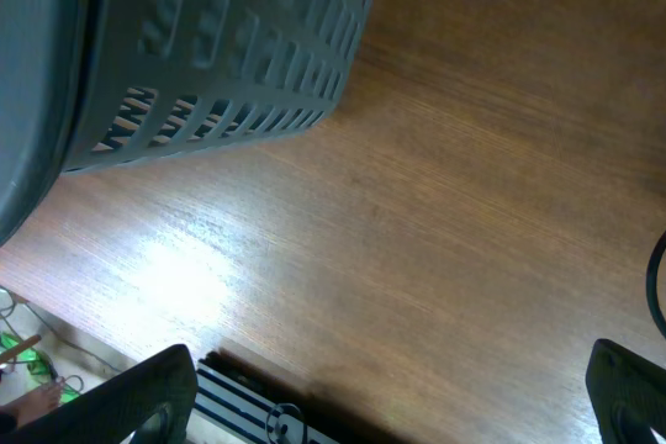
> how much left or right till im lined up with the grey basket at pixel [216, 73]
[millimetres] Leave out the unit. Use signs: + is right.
-67
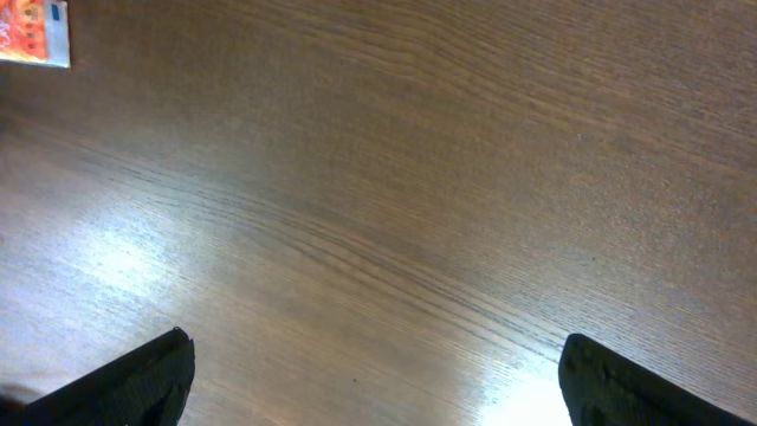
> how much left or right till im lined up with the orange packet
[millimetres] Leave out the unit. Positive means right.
-268
